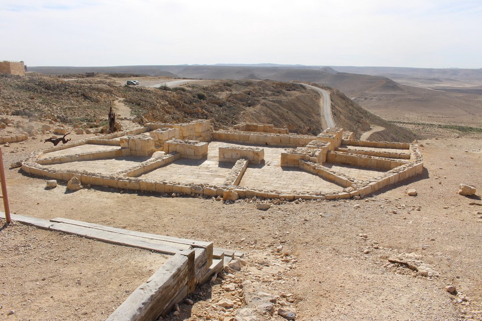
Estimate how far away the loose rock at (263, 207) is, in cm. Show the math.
Opposite edges: (256, 205), (270, 207)
Real size ≈ 35.5 cm
Size in pixels = √((270 − 256)² + (207 − 205)²) = 14 px
Focal length ≈ 340 px
Distance = focal length × real size / size in pixels = 340 × 35.5 / 14 = 862.1 cm
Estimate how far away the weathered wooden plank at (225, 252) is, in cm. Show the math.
Opposite edges: (213, 252), (234, 253)
Real size ≈ 35.3 cm
Size in pixels = √((234 − 213)² + (253 − 252)²) = 21 px
Distance = focal length × real size / size in pixels = 340 × 35.3 / 21 = 571.5 cm
